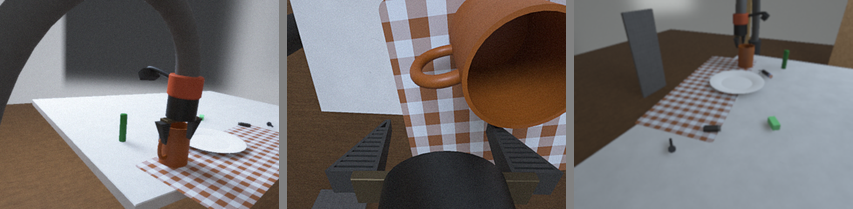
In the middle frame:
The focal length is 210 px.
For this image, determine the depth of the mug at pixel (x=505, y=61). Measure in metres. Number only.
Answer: 0.213
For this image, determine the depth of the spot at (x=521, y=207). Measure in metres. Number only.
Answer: 1.876
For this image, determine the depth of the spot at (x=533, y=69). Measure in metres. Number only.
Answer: 0.173
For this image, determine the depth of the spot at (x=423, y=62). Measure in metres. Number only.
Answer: 0.174
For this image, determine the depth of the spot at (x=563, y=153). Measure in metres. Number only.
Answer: 0.288
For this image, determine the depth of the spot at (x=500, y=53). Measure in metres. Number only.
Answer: 0.209
